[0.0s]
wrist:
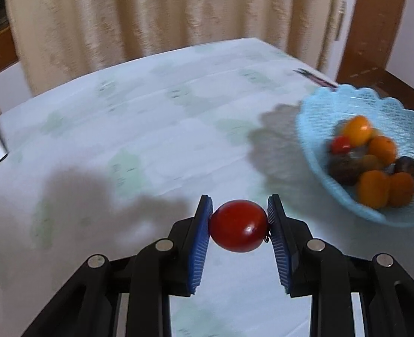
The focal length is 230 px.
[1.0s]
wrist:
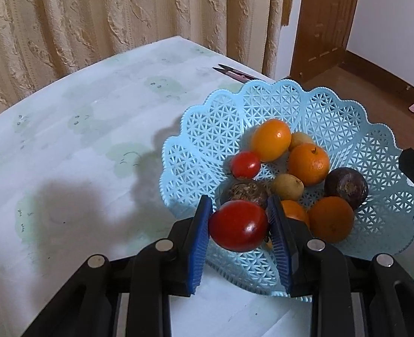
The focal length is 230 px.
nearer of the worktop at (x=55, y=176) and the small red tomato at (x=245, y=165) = small red tomato
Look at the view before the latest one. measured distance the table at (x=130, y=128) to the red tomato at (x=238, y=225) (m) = 0.245
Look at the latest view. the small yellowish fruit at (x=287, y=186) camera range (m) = 0.180
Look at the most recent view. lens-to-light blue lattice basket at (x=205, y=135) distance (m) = 0.214
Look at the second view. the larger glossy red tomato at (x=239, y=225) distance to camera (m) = 0.104
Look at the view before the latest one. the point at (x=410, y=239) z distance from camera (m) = 0.168
